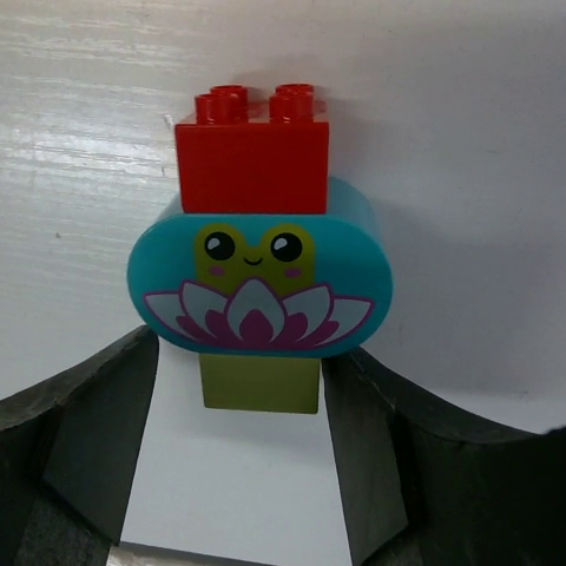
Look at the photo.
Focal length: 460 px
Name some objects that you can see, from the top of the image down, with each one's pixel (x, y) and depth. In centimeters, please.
1. red toy block: [237, 155], 9.2 cm
2. yellow object: [283, 257], 9.9 cm
3. yellow object: [250, 383], 12.7 cm

